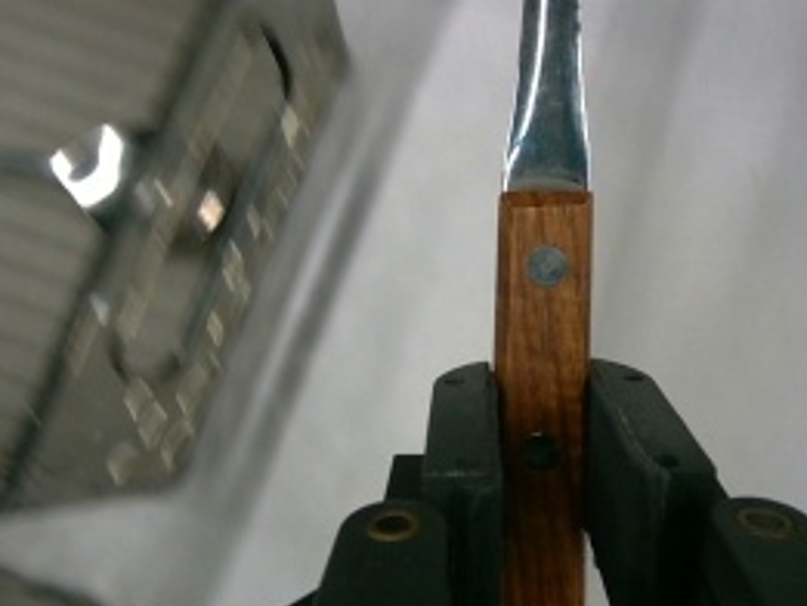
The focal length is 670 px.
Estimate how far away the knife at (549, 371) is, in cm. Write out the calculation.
Real size ≈ 1.1 cm
Opposite edges: (497, 370), (586, 372)
Size in pixels = √((586 - 497)² + (372 - 370)²) = 89 px
Depth = focal length × real size / size in pixels = 670 × 1.1 / 89 = 8.3 cm
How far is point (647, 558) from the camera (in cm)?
7.2
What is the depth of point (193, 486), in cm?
19.1
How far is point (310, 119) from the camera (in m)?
0.194
